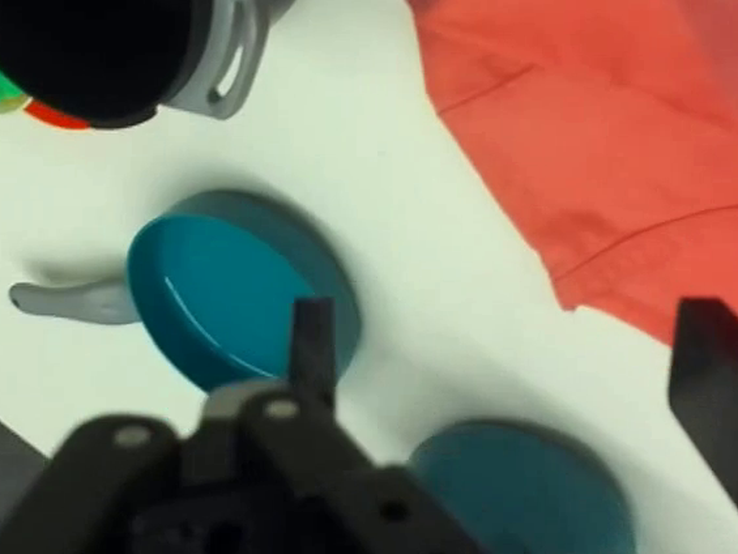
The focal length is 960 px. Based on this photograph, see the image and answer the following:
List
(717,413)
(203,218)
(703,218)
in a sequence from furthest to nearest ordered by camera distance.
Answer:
1. (203,218)
2. (703,218)
3. (717,413)

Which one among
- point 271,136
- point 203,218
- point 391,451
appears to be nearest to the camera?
point 271,136

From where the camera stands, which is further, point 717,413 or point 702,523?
point 702,523

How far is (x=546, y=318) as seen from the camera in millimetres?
393

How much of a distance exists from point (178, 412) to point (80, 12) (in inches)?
10.67

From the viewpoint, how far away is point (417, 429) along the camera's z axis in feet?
1.53

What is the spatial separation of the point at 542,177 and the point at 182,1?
0.15m

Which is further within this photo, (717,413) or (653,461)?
(653,461)

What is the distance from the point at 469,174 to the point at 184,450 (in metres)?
0.26

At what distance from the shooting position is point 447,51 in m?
0.33

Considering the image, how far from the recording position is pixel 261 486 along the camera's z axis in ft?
0.37

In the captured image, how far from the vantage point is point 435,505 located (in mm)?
100

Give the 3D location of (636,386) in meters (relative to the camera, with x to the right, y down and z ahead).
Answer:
(0.107, 0.043, 0.393)

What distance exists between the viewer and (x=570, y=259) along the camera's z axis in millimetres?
363

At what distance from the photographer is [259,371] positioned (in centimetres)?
48.0

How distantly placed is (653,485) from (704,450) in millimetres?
279

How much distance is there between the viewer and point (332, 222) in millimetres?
412

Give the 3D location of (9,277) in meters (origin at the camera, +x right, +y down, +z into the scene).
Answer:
(-0.208, 0.000, 0.545)

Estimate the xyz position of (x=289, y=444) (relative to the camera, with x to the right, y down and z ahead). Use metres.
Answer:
(-0.010, 0.020, 0.116)

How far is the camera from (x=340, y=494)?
0.10 metres

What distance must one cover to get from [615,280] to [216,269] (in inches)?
7.44

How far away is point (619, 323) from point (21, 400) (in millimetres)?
412

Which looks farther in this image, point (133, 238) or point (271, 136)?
point (133, 238)
